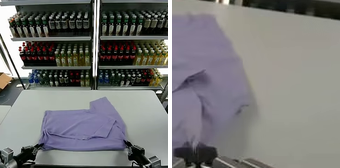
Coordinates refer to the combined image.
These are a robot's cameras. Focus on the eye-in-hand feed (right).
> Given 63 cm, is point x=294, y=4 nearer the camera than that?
No.
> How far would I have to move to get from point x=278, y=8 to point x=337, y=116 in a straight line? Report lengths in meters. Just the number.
1.026
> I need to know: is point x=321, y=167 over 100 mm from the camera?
Yes.
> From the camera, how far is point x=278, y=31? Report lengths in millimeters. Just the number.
540
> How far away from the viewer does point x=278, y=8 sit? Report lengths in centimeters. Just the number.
132.4
